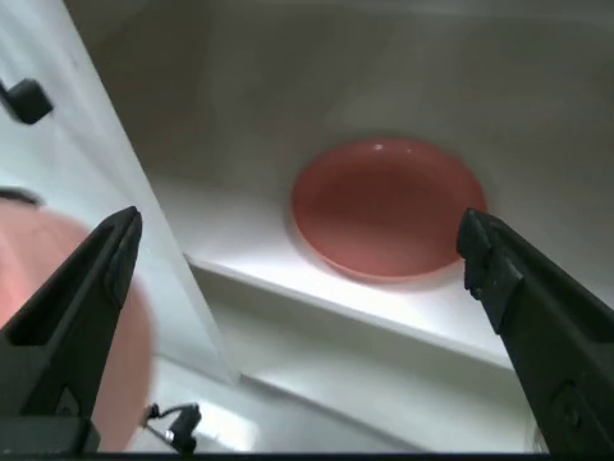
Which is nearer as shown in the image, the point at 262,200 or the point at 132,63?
the point at 262,200

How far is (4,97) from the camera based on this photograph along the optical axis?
22.4cm

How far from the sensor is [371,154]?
0.420 m

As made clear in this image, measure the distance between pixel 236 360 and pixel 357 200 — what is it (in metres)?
0.346

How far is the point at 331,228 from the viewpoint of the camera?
36.2cm

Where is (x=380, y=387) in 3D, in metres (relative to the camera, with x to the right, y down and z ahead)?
(0.097, 0.211, 0.572)

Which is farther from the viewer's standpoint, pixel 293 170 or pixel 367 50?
pixel 367 50

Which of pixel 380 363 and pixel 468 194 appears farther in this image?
pixel 380 363

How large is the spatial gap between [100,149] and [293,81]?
307 millimetres

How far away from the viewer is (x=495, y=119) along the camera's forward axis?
1.495 feet

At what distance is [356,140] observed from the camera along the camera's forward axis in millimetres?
432

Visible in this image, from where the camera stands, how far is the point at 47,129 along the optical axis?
0.263 metres

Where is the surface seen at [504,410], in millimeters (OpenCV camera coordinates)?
(244, 224, 542)

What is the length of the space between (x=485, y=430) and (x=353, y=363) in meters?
0.176

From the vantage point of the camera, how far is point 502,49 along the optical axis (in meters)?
0.540

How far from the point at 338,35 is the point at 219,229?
1.143 ft

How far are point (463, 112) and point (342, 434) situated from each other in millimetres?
492

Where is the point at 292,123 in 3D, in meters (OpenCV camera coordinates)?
(-0.018, -0.120, 0.471)

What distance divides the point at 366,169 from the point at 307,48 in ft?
0.804

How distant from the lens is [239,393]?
0.695 metres

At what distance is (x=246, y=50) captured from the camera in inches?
22.10
